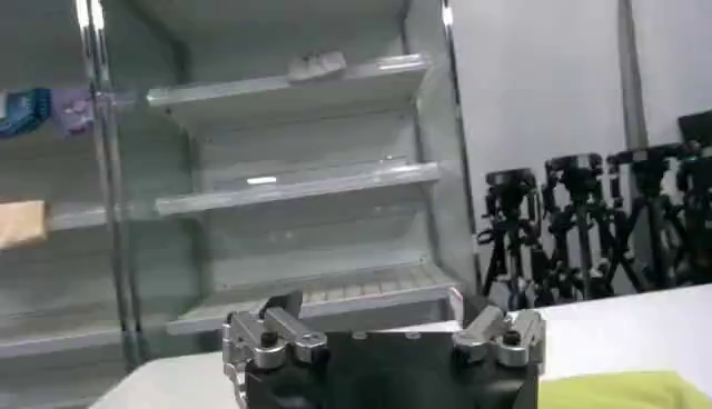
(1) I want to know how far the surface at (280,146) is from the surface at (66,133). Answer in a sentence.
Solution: Measured in 3D, the distance from the surface at (280,146) to the surface at (66,133) is 0.71 m.
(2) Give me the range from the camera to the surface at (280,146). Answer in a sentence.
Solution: The estimated depth of the surface at (280,146) from the camera is 1.51 m.
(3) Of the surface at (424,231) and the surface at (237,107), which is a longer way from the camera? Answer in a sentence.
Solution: Looking at the surface at (424,231) and the surface at (237,107), the one further back is the surface at (424,231).
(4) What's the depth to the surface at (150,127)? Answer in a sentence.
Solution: Measured from the camera, the surface at (150,127) is 1.21 m away.
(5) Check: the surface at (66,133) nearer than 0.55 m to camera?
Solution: no
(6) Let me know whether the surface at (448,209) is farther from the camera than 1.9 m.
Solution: no
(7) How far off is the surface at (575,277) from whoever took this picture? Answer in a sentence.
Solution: The range from the camera to the surface at (575,277) is 1.26 m.
